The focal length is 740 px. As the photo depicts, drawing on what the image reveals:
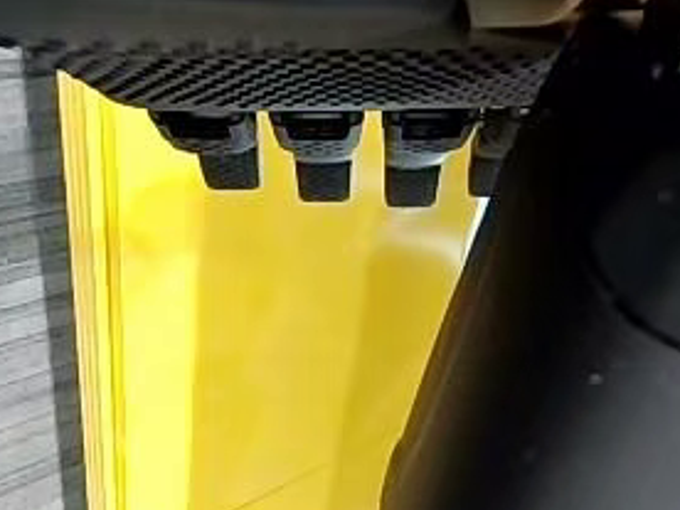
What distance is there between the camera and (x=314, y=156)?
152mm

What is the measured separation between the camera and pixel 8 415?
799 millimetres

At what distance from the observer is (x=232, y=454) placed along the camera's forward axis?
2.498 ft

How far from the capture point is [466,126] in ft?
0.435

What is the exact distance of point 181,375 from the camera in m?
0.664

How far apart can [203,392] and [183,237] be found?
0.568 feet

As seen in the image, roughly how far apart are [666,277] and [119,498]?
0.725 metres

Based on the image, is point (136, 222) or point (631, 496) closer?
point (631, 496)

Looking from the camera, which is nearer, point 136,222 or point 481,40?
point 481,40

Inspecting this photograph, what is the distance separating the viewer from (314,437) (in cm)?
83.9

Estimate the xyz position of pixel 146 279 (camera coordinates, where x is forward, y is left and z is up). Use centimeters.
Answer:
(59.1, 15.0, -1.9)

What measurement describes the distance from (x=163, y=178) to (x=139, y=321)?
125 mm

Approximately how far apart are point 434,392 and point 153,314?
0.571 meters

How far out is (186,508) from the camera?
2.486 ft

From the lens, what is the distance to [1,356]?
763 mm

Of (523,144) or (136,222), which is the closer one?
(523,144)

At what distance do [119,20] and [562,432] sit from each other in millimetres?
41

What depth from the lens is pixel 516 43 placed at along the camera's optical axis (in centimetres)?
6.3

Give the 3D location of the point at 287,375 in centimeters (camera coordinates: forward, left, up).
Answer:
(75.6, 5.3, -12.1)

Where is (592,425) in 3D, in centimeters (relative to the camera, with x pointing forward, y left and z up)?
(4.9, -1.7, -1.1)

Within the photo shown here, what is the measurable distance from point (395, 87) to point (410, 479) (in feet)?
0.135
